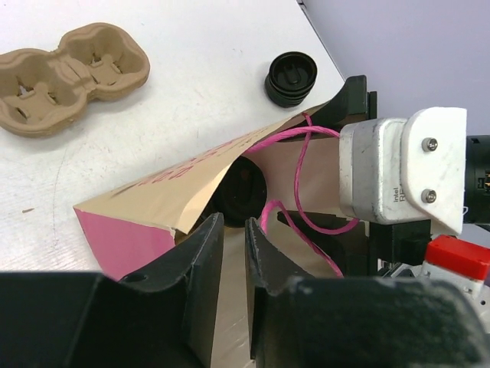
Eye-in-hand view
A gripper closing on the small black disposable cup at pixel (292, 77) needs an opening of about 8.8 centimetres.
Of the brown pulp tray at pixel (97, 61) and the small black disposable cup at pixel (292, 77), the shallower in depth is the brown pulp tray.
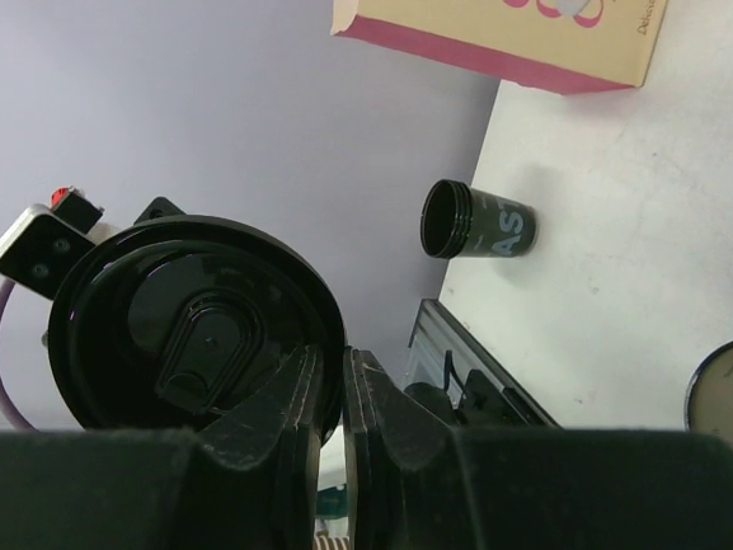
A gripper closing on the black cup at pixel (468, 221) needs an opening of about 7.1 centimetres.
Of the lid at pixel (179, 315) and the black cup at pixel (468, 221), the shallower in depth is the lid.
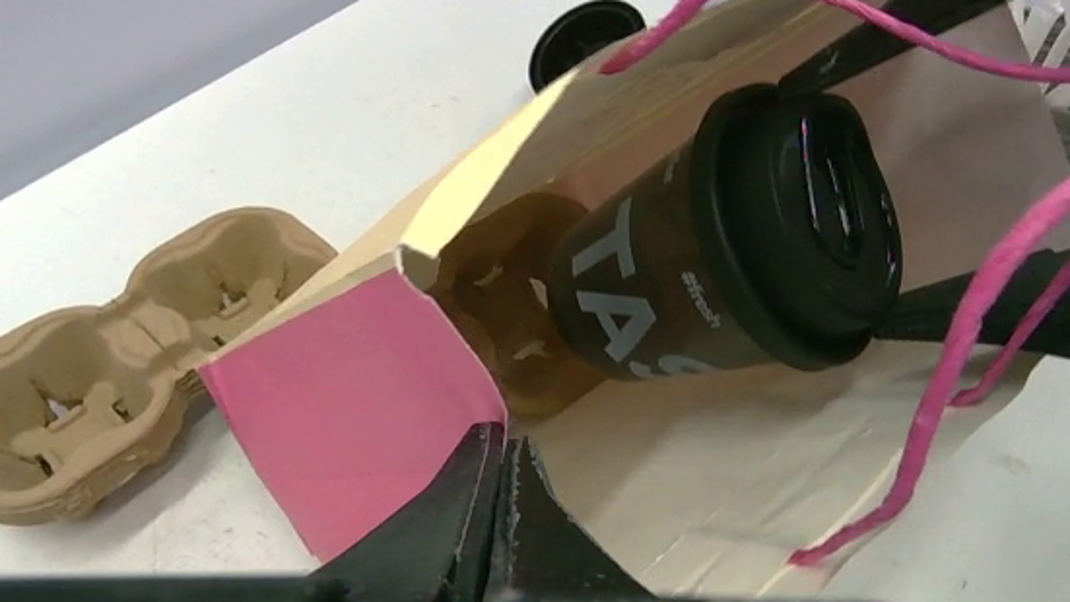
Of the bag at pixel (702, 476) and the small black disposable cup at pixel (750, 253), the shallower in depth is the small black disposable cup.
